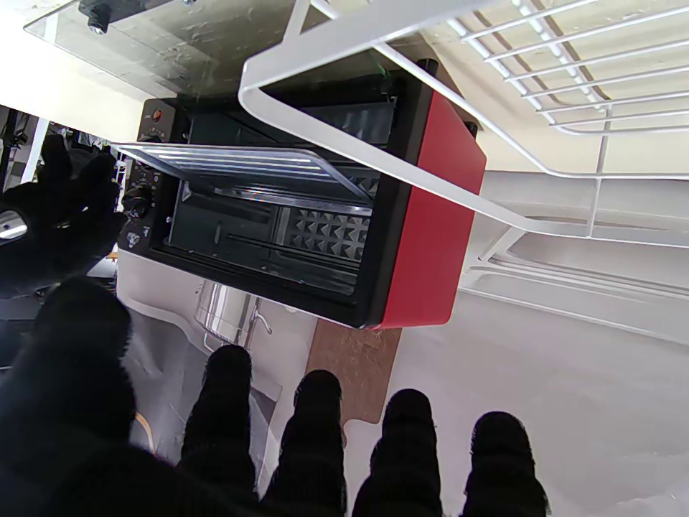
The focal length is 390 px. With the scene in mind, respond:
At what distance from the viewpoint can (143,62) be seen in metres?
0.37

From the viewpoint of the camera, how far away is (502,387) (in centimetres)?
51.1

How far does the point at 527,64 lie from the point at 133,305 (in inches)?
41.37

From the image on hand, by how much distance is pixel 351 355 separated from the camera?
60.7 centimetres

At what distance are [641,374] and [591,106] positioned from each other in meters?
0.32

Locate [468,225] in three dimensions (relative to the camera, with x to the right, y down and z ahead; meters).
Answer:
(0.112, -0.030, 0.370)

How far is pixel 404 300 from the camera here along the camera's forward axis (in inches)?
11.05

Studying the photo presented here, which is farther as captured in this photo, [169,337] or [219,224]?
[169,337]

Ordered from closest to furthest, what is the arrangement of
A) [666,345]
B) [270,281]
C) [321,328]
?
[270,281] < [666,345] < [321,328]

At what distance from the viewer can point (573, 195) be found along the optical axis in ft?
1.58

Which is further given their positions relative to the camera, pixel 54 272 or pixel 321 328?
pixel 321 328

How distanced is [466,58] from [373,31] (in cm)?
19.7

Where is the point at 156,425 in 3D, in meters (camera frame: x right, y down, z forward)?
(-0.473, 0.420, 0.944)

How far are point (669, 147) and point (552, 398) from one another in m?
0.30

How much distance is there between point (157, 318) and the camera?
0.95 metres

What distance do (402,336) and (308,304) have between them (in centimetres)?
33.9

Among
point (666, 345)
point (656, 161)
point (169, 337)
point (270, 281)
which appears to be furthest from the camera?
point (169, 337)

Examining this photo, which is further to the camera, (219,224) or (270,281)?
(219,224)

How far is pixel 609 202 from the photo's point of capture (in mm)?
474

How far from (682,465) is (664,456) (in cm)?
1.5

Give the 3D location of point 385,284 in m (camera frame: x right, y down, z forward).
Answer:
(0.026, 0.017, 0.255)

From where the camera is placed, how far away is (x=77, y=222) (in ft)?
0.83

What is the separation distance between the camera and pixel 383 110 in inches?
10.75
